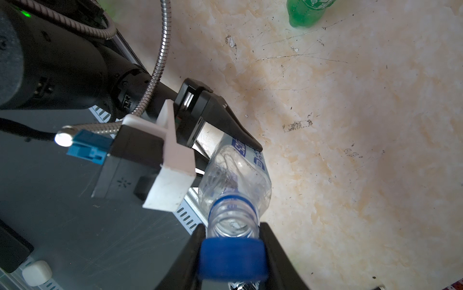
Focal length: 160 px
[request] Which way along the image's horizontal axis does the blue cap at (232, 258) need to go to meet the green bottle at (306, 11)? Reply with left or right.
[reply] right
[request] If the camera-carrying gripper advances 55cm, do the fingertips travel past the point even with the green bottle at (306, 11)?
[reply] yes
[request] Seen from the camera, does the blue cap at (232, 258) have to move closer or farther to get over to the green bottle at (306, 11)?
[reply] farther
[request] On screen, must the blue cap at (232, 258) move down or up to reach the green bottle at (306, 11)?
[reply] up
